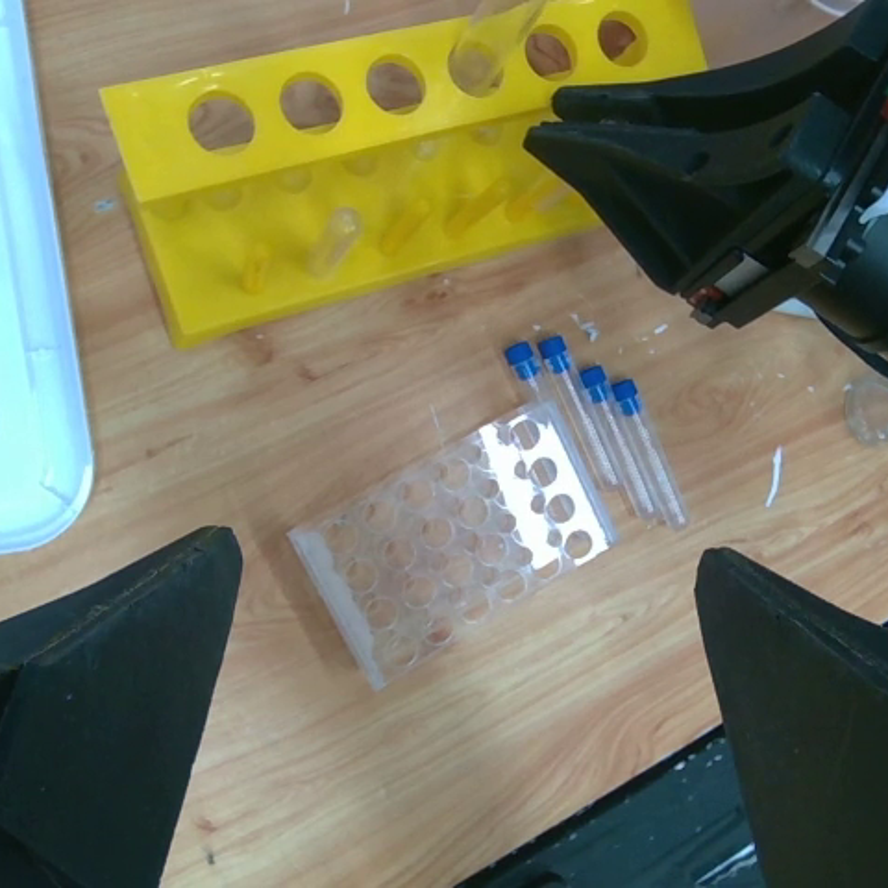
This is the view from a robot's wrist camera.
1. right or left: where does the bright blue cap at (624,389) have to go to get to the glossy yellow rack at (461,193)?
left
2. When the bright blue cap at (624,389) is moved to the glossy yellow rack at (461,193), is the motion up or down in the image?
up
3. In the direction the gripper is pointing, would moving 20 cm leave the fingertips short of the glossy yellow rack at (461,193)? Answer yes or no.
Yes
